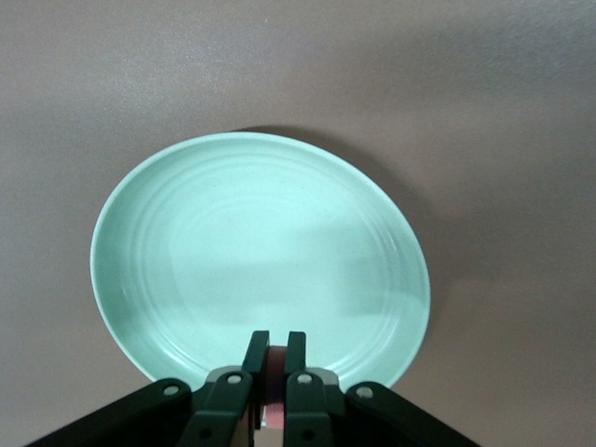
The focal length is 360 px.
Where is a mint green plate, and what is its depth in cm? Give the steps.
Position in the image: (237, 233)
Edges: (90, 259), (424, 261)
Size in the image = √((424 - 90)² + (261 - 259)²) = 334 px
True size ≈ 18.8 cm
Distance from the camera = focal length × true size / size in the image = 360 × 18.8 / 334 = 20.3 cm
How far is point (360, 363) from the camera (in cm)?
23.7
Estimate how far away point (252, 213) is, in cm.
21.2
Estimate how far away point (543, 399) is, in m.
0.250
